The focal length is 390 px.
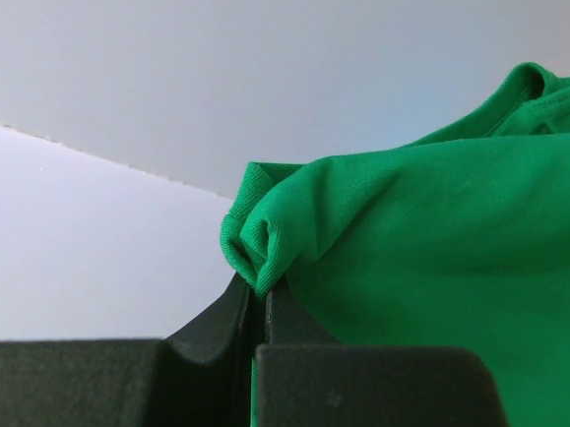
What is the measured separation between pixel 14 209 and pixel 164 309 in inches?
8.09

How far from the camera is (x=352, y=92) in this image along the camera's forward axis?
408 mm

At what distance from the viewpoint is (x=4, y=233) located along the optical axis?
414 millimetres

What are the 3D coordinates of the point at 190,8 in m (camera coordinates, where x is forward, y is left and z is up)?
(0.344, 0.084, 0.183)

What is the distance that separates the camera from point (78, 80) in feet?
1.364

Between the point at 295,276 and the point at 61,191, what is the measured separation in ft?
1.420

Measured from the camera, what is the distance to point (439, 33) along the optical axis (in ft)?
1.135

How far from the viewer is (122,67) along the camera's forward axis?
40.0cm

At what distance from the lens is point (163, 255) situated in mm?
490

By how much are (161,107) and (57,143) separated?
0.165 metres

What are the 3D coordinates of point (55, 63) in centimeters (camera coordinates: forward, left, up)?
(40.0, 24.1, 15.7)

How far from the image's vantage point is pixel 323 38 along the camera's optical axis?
36.0cm

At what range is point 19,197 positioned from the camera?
438mm

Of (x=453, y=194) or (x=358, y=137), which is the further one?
(x=358, y=137)

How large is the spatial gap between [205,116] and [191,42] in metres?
0.094

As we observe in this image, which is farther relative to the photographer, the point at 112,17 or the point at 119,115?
the point at 119,115

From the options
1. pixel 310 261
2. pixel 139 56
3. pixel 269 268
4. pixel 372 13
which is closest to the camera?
pixel 269 268

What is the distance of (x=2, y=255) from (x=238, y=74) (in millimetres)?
317

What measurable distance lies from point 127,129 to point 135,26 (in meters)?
0.143

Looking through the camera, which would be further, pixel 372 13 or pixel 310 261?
pixel 372 13

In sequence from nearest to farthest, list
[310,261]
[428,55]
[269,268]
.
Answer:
1. [269,268]
2. [310,261]
3. [428,55]

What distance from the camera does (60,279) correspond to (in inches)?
16.50

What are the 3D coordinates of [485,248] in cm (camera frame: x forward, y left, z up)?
(15.7, -8.2, -1.4)
